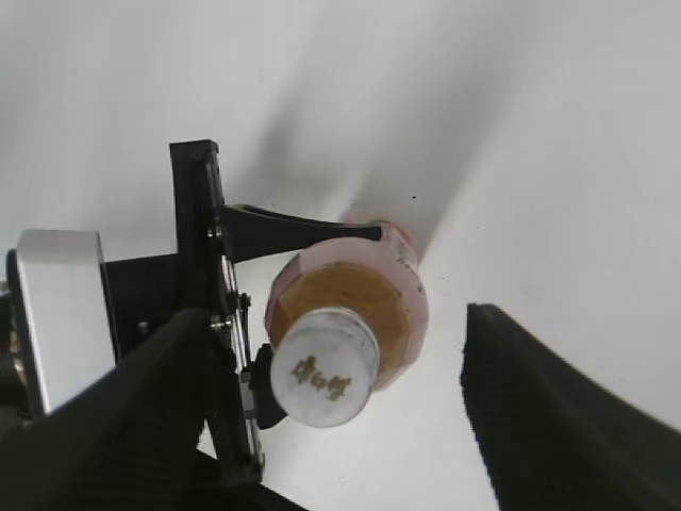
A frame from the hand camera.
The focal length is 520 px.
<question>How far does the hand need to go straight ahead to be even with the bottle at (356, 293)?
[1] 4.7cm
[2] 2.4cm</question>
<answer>[1]</answer>
